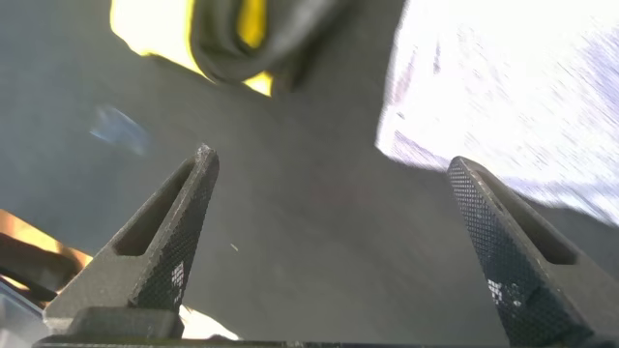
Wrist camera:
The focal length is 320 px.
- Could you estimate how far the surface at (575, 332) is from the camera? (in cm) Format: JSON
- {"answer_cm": 6.5}
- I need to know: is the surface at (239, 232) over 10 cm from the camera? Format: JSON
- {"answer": true}
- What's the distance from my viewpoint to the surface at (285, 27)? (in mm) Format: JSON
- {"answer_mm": 227}
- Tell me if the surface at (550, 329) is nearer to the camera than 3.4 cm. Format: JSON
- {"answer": false}
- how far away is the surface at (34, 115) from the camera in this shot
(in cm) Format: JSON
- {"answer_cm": 32.8}
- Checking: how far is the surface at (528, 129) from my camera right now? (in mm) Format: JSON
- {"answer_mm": 166}
